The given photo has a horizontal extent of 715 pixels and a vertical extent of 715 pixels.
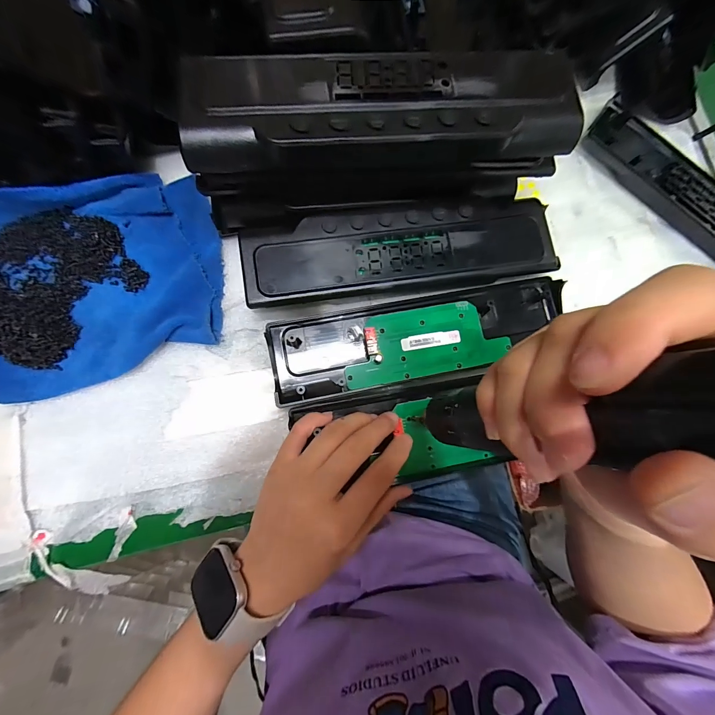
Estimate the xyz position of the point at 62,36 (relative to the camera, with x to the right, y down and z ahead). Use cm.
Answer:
(-18.8, -20.5, 21.2)

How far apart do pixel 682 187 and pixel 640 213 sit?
5.2cm

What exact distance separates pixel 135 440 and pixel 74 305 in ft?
0.370

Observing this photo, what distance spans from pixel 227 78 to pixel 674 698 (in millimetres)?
428

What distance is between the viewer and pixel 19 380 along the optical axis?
23.9 cm

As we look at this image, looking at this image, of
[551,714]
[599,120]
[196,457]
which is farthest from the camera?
[599,120]

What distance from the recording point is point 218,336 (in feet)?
0.868

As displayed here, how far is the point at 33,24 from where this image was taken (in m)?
0.202

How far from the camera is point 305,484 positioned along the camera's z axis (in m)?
0.207

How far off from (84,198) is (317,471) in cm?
27.5

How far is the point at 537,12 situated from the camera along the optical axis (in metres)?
0.261

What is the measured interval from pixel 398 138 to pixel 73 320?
0.264 meters

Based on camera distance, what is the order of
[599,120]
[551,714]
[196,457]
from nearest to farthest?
1. [551,714]
2. [196,457]
3. [599,120]

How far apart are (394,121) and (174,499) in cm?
29.6

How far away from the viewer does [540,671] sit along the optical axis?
7.58 inches

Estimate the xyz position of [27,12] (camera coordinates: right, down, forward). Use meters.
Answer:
(-0.198, -0.207, 0.200)

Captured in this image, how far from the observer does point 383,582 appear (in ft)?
1.036

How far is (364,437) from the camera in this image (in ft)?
0.719

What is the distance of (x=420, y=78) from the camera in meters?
0.201

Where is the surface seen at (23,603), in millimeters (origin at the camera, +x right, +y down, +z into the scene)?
(-415, 305, 413)

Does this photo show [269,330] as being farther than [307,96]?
Yes

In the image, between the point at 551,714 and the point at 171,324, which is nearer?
the point at 551,714
